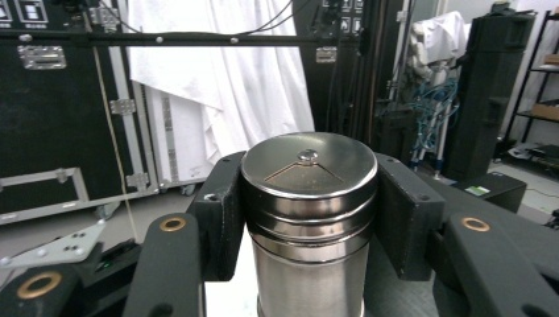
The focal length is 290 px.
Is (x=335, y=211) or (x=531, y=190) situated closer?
(x=335, y=211)

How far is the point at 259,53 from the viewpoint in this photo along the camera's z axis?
1759 millimetres

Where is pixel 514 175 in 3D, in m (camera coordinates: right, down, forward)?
(1.956, 0.145, 2.360)

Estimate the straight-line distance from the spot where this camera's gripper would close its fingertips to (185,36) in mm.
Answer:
1012

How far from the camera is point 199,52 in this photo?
156.1cm

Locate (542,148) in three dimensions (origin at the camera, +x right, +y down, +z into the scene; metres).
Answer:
(2.260, -0.076, 2.443)

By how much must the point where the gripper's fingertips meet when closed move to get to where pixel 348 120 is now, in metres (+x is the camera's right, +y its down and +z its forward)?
(0.324, -0.182, 1.266)

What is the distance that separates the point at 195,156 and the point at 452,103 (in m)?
1.885

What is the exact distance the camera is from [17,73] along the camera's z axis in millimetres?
1327

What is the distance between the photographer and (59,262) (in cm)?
28.9

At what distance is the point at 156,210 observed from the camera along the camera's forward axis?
1766 mm

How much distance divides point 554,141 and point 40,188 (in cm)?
382.2

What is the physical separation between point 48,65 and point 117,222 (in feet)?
2.926

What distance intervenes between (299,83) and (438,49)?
136.1 cm

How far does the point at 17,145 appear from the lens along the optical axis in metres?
1.424

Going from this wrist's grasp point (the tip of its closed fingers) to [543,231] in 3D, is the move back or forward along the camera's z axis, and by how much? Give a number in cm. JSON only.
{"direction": "forward", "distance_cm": 13.9}

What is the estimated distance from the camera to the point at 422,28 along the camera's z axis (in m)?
2.382

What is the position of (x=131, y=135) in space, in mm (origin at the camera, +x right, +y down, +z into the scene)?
(-835, -124, 1608)

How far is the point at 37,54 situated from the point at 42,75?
0.315 ft

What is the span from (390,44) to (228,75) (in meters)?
1.324

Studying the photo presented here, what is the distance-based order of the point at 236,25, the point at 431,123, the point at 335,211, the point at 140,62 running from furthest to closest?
the point at 431,123, the point at 236,25, the point at 140,62, the point at 335,211

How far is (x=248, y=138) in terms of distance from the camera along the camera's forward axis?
185.0cm

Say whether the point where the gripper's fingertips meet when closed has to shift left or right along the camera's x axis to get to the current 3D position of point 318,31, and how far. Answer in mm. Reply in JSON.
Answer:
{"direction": "right", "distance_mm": 148}

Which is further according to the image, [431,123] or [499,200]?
[431,123]

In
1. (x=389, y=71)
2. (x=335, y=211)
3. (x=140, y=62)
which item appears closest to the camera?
(x=335, y=211)

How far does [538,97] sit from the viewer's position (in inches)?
98.63

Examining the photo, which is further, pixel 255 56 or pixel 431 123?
pixel 431 123
